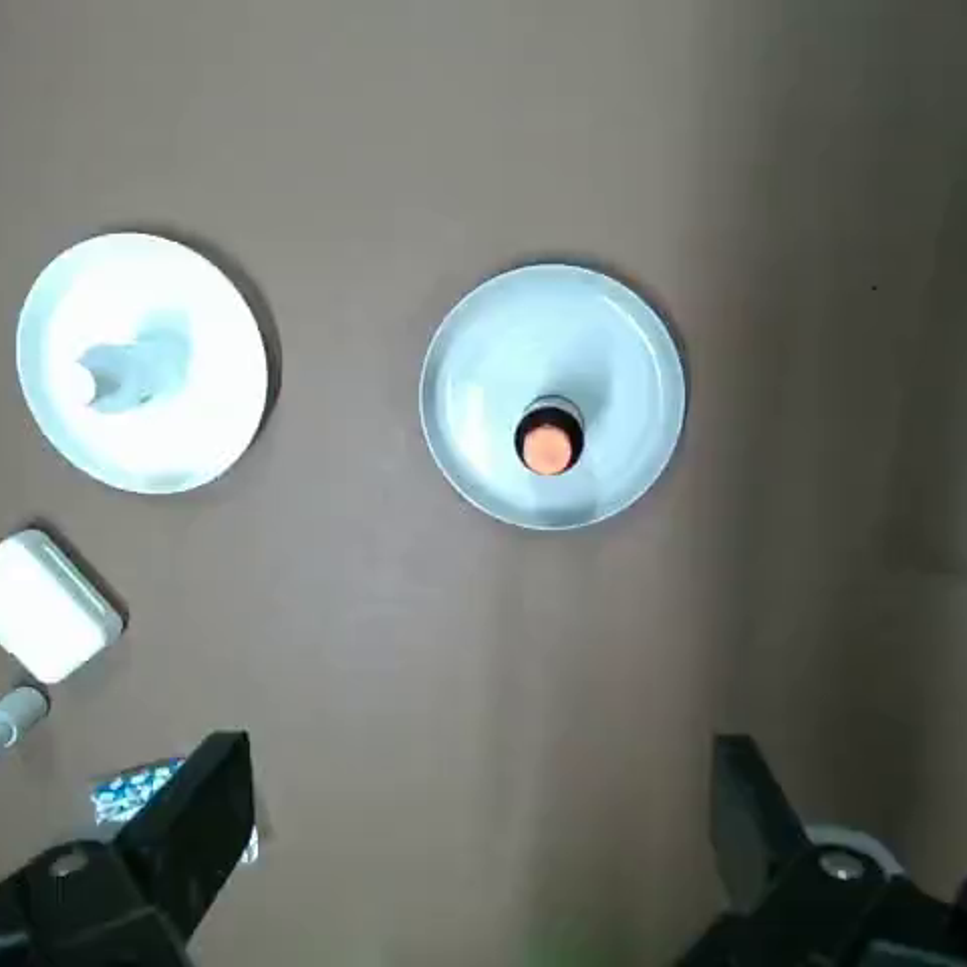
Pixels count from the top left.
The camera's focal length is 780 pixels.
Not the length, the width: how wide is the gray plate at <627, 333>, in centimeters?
18.6 centimeters.
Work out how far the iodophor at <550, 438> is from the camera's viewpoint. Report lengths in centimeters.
46.7 centimeters.
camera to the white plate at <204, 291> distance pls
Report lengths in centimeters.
54.3 centimeters.
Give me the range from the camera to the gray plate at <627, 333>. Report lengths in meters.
0.546 meters.
